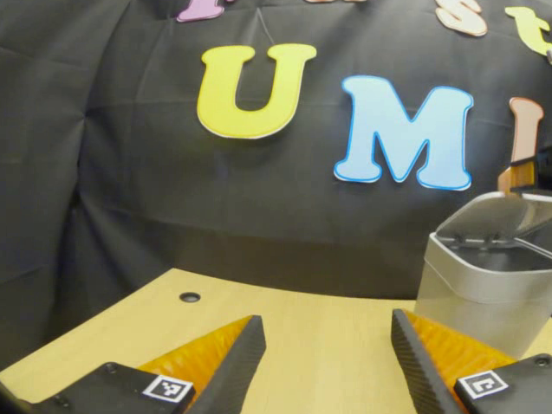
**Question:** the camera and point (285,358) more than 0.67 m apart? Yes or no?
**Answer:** No.

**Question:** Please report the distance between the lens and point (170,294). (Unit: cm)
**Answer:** Roughly 68.2 cm.

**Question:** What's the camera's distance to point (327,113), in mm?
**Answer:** Roughly 663 mm.

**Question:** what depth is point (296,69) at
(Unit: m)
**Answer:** Roughly 0.654 m.

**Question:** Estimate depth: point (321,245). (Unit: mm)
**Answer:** Roughly 721 mm.

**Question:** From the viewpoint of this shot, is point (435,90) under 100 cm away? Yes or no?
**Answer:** Yes.

